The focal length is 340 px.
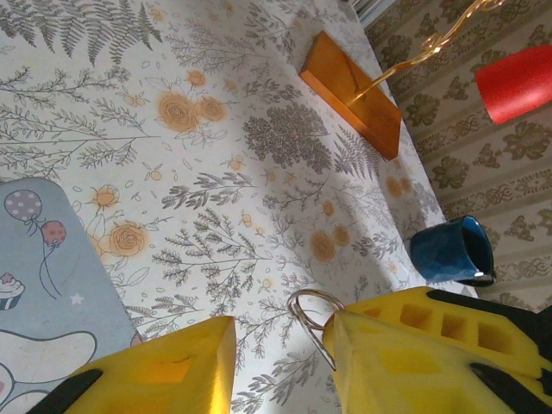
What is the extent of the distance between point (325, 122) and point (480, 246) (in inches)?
11.69

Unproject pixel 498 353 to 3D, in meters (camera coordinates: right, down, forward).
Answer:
(0.067, 0.044, 0.100)

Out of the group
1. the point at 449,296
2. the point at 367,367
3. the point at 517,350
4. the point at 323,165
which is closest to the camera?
the point at 367,367

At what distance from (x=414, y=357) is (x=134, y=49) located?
1.207 feet

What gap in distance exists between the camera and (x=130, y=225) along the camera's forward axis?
27.6cm

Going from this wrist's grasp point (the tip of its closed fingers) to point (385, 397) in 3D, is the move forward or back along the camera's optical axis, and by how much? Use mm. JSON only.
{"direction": "back", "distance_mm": 39}

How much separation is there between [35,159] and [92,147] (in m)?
0.04

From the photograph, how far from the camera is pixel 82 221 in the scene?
0.25 meters

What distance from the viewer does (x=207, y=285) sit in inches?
11.77

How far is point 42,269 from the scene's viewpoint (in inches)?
6.59

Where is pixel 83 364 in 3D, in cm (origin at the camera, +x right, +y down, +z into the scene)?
(-9.7, 7.8, 16.5)

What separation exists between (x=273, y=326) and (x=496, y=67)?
43.7 centimetres

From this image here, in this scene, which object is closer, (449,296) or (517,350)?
(517,350)

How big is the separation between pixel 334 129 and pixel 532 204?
379 millimetres

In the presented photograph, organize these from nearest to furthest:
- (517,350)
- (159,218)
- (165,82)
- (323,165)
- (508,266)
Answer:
(517,350) < (159,218) < (165,82) < (323,165) < (508,266)

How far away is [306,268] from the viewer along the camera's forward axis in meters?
0.38

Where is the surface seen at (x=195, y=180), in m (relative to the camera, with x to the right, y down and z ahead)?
(-0.081, -0.026, 0.327)

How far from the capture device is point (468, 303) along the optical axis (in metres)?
0.12

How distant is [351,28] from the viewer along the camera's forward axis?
659mm

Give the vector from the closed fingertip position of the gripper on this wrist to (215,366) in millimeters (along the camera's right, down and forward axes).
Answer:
(-15, -1, -24)

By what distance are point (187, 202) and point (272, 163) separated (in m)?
0.13

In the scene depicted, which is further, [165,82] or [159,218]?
[165,82]

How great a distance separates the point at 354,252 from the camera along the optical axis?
0.44m

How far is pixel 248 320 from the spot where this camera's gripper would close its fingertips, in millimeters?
232

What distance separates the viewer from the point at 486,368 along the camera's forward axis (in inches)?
2.43

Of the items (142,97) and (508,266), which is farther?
(508,266)

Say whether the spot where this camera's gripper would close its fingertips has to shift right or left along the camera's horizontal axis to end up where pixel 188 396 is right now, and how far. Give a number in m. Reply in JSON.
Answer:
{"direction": "left", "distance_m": 0.017}
